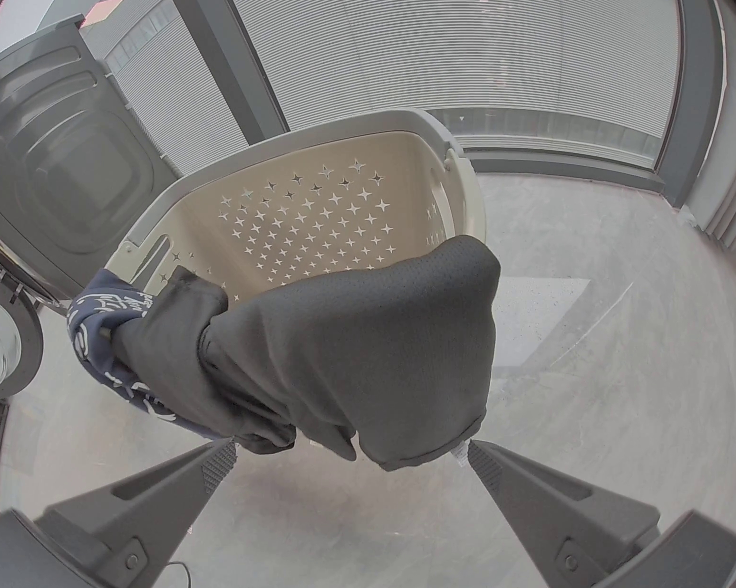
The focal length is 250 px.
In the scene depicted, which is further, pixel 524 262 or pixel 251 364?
pixel 524 262

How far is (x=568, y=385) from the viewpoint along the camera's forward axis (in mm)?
345

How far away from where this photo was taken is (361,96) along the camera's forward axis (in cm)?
67.4

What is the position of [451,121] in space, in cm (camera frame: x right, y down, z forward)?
(28.2, -57.1, 71.4)

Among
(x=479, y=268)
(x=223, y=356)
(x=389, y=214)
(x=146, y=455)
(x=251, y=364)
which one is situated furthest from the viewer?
(x=146, y=455)

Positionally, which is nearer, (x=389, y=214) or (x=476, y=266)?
(x=476, y=266)

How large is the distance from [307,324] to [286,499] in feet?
1.362

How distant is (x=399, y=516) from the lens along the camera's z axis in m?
0.281

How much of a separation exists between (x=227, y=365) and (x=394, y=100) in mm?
870

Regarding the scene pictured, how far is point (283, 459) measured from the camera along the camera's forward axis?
0.357 m

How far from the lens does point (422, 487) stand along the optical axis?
11.94 inches

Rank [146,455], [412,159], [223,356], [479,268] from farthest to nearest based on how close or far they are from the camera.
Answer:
[146,455]
[412,159]
[223,356]
[479,268]

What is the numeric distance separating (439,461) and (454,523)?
0.099 metres

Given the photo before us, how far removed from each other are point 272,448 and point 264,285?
1.010 ft

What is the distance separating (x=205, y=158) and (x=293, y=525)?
3.785 feet

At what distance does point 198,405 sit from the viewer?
143 mm

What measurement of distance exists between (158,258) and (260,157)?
19.9cm

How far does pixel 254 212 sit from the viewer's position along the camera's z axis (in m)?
0.339

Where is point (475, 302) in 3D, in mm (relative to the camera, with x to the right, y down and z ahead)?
(39, 3, 86)

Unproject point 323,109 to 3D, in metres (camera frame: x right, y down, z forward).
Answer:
(-0.135, -0.618, 0.709)

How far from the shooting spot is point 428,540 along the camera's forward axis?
25.1 centimetres

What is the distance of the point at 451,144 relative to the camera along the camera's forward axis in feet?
0.510

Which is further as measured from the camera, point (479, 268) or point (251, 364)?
point (251, 364)
